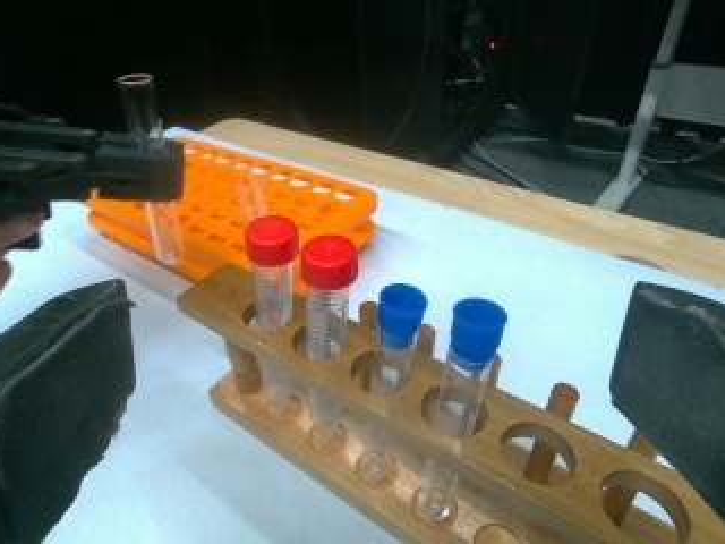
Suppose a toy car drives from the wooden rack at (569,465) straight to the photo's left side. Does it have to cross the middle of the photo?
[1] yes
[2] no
[1] yes
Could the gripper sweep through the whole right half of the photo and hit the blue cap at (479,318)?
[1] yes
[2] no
[1] yes
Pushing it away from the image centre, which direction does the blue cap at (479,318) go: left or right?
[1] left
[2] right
[2] right
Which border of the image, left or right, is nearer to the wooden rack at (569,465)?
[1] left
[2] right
[2] right
